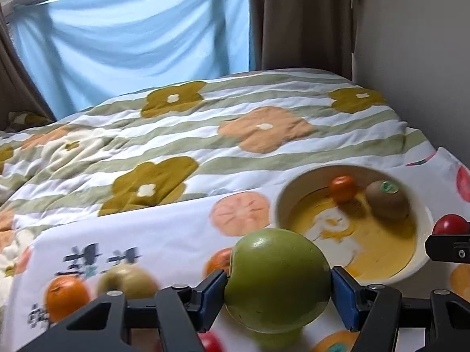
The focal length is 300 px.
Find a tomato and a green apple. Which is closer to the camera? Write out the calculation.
Tomato: pixel (343, 188), depth: about 39.0 cm
Green apple: pixel (278, 288), depth: about 12.3 cm
Depths: 12.3 < 39.0
Answer: green apple
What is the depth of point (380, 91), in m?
1.288
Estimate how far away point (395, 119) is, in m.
0.901
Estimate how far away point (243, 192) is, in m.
0.435
